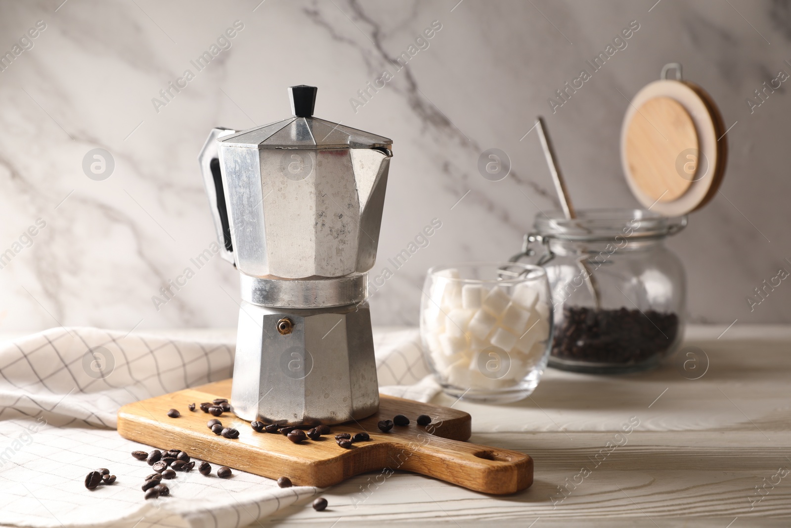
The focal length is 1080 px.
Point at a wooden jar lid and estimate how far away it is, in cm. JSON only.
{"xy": [673, 146], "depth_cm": 88.8}
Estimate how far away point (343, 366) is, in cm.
69.0
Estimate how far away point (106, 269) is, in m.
0.96
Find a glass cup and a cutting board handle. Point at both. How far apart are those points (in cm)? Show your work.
Glass cup: pixel (486, 328), depth ≈ 75.9 cm
Cutting board handle: pixel (466, 464), depth ≈ 63.0 cm
Difference in the image plane ≈ 7.5 cm
Depth difference = 75.9 - 63.0 = 12.9 cm
Total distance = √(difference in the image plane² + depth difference²) = √(7.5² + 12.9²) = 14.9 cm
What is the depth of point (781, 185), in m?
0.96
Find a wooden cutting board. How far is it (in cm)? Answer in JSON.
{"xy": [324, 452], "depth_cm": 64.6}
